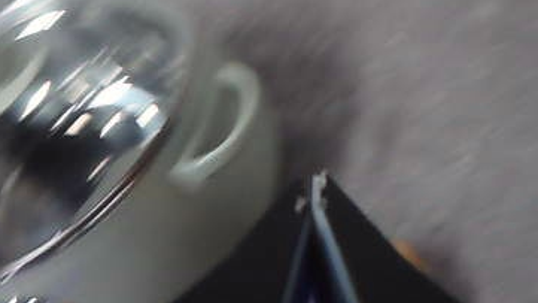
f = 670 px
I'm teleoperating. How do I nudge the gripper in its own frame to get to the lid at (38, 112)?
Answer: left 0.205m, then down 0.144m, then forward 0.344m
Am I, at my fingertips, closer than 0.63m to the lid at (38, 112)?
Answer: yes
